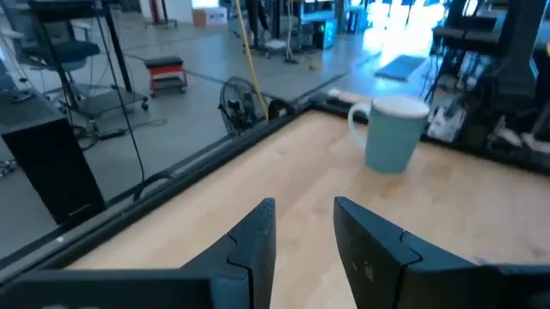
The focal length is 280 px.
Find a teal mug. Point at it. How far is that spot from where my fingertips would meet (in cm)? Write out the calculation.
Where the fingertips would meet: at (303, 206), depth ≈ 11.0 cm
Teal mug: at (396, 114), depth ≈ 43.9 cm
Forward = object depth - fingertip depth = 43.9 - 11.0 = 32.9 cm
Right of the fingertips ≈ 17.8 cm
Down from the fingertips ≈ -8.7 cm
Total distance = sqrt(forward^2 + right^2 + down^2) = sqrt(32.9^2 + 17.8^2 + (-8.7)^2) = 38.4 cm
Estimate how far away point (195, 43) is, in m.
5.215
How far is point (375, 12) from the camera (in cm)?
496.8
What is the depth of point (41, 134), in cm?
130.9
